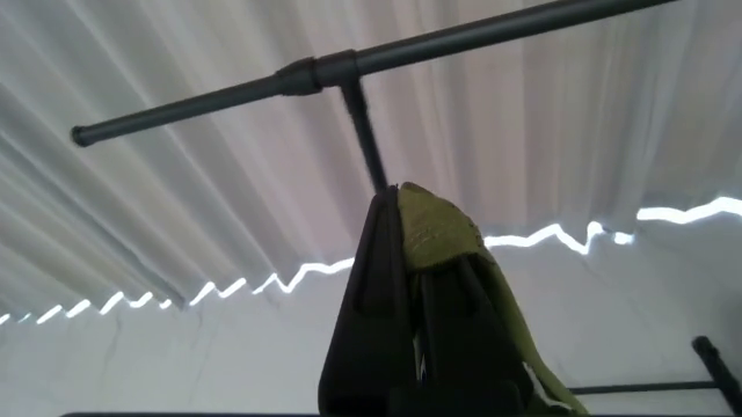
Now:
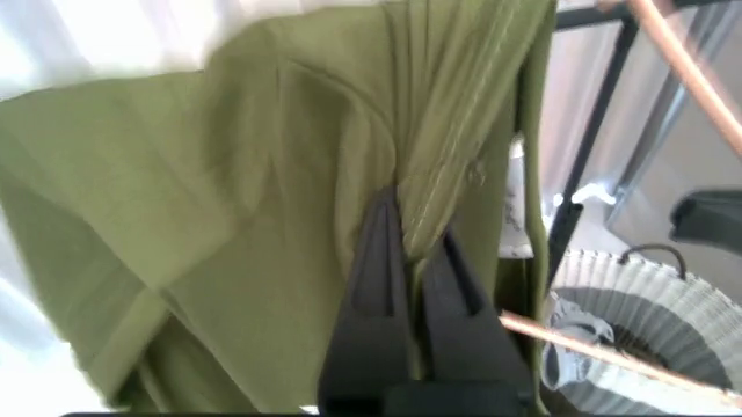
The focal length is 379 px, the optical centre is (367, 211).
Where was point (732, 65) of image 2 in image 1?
out of view
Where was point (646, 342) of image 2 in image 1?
out of view
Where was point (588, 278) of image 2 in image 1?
out of view
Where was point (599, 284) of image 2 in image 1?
out of view
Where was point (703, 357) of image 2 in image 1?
out of view
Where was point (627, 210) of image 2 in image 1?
out of view
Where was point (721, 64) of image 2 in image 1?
out of view
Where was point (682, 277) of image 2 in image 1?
out of view
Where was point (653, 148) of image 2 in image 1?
out of view
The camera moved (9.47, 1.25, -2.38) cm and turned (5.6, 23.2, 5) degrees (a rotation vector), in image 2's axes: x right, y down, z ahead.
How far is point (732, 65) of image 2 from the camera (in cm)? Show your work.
Same point in image 1: out of view, so can't triangulate
Depth by eye ~ 111.3 cm
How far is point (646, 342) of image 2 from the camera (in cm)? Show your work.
Same point in image 1: out of view, so can't triangulate
Depth by eye ~ 109.4 cm
